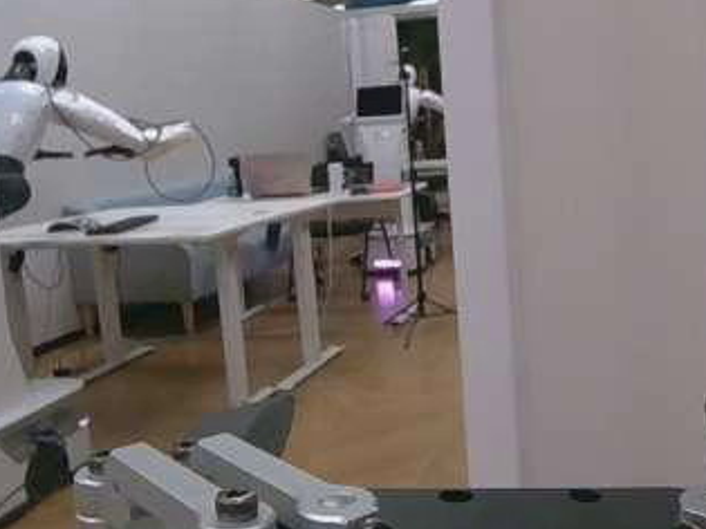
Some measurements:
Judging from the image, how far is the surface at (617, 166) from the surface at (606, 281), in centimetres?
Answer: 11.1 cm
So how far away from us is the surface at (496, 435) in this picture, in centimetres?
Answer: 88.5 cm
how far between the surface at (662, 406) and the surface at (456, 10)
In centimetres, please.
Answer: 43.1 cm
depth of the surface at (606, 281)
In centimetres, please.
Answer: 83.2 cm
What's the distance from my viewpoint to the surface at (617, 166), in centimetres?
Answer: 80.8 cm
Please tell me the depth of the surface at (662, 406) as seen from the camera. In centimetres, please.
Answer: 83.6 cm
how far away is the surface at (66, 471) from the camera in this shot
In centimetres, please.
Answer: 277.1 cm
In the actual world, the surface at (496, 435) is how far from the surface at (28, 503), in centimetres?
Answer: 215.6 cm
